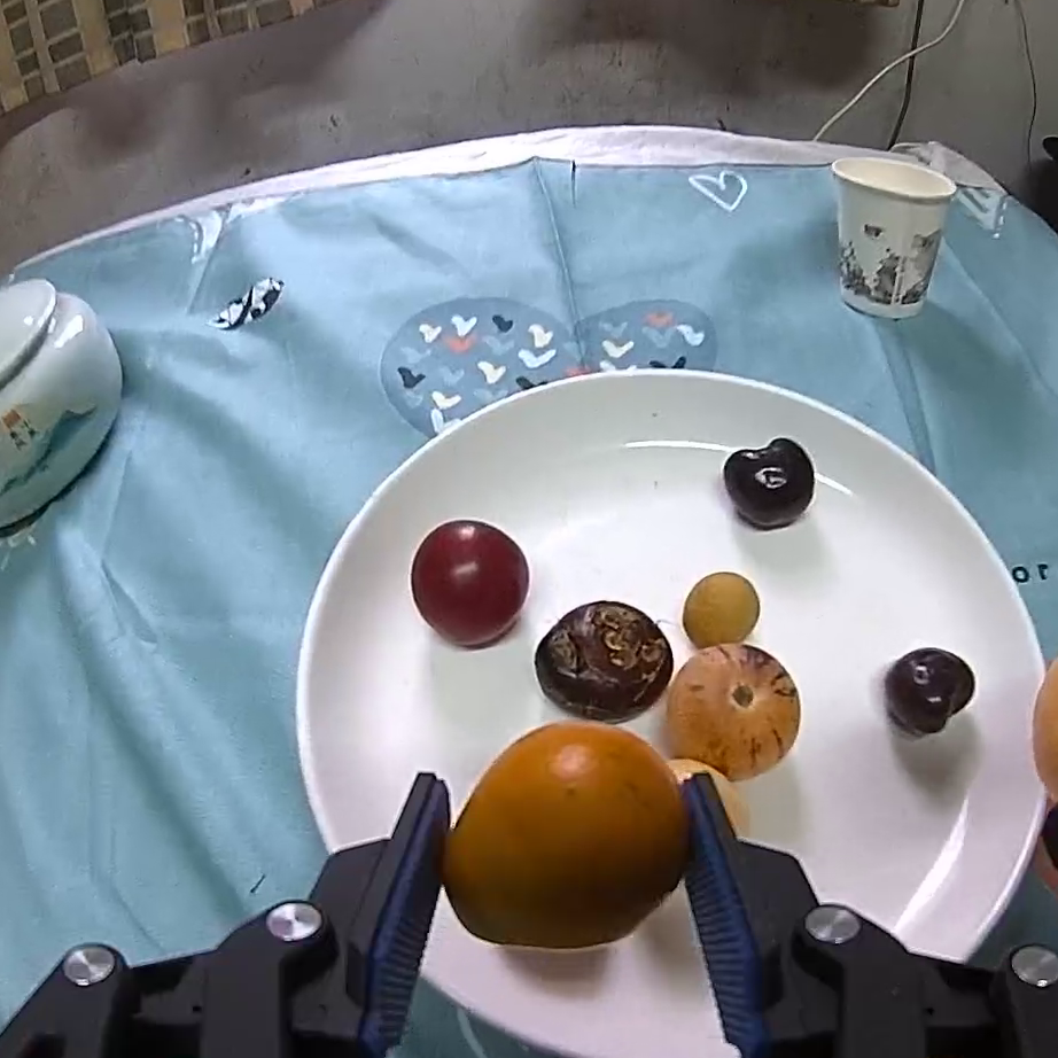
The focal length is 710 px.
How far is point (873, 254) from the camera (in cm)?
32.5
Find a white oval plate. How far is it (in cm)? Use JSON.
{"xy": [601, 469], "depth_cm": 27.8}
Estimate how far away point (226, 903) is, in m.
0.20
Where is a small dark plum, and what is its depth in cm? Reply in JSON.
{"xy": [773, 480], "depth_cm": 25.3}
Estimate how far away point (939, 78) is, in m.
0.75
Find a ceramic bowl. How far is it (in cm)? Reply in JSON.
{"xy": [8, 402], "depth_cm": 24.0}
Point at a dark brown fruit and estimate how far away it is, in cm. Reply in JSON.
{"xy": [601, 661], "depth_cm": 21.9}
